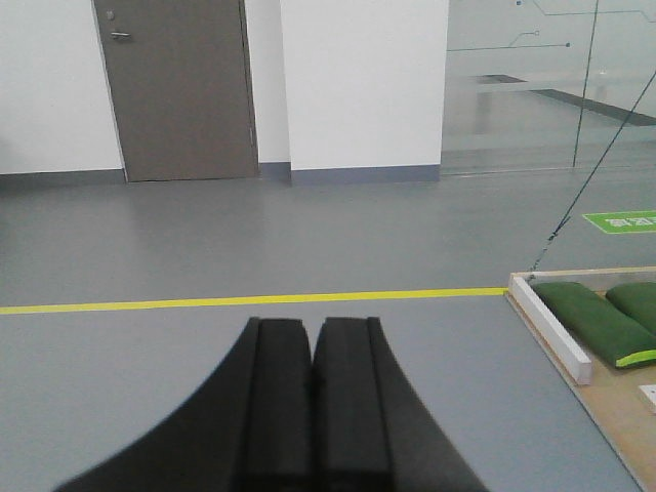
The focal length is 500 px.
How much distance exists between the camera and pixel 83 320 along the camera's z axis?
1.879 meters

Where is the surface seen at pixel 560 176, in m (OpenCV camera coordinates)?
(1.519, -0.285, 3.175)

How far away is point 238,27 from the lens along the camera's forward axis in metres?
3.171

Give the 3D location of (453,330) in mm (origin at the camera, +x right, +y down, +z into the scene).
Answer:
(460, 360, 1697)

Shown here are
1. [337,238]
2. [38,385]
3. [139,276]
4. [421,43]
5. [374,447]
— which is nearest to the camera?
[374,447]

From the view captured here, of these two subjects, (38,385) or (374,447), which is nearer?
(374,447)

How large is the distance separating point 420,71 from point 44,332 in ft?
7.828

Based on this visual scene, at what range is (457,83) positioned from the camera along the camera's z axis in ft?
10.373

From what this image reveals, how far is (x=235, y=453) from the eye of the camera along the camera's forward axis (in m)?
0.079

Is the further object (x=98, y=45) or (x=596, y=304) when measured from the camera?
(x=98, y=45)

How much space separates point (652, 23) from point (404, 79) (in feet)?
4.993

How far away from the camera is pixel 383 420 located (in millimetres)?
92

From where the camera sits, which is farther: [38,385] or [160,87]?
[160,87]

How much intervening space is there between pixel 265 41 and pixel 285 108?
16.74 inches

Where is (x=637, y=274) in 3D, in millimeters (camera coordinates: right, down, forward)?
(1149, 185, 1829)

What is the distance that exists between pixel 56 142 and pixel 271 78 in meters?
1.501

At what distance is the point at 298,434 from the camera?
0.089 metres

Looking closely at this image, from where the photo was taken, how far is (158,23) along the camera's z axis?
3158 millimetres

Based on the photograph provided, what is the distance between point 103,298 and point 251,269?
1.973ft

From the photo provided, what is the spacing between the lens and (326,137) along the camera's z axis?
3178 mm

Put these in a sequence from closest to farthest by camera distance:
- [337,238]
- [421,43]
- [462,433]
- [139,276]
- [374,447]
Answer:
[374,447], [462,433], [139,276], [337,238], [421,43]

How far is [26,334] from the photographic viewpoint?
180.4 centimetres

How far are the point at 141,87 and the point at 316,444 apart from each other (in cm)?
351.9
